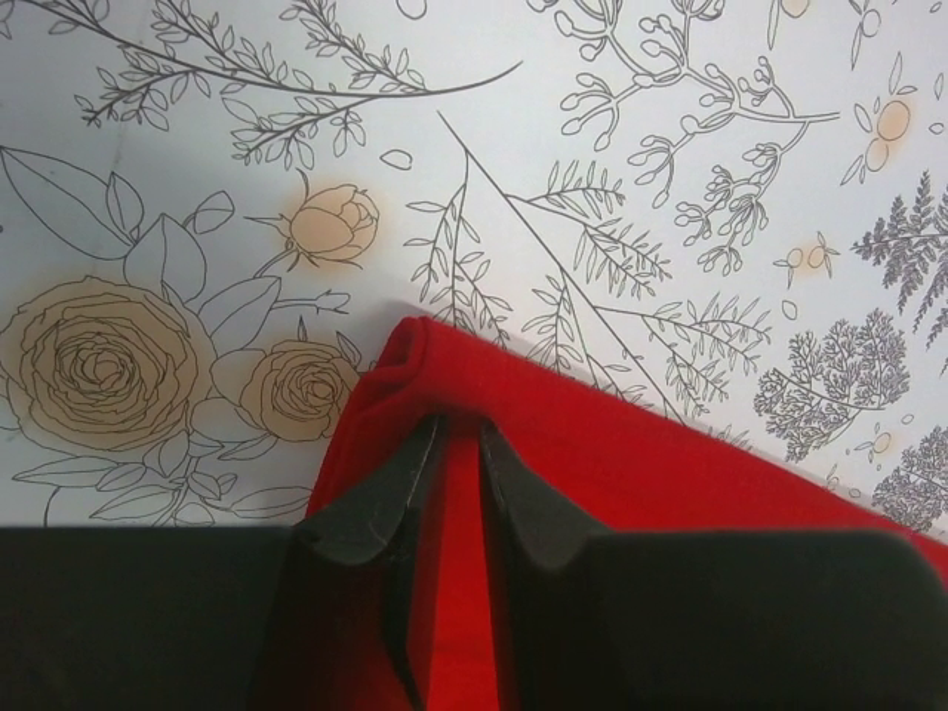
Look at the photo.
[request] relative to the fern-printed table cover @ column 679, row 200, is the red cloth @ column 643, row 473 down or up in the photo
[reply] Down
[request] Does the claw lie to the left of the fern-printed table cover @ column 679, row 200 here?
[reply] Yes
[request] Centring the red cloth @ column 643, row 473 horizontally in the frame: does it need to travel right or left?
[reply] Left
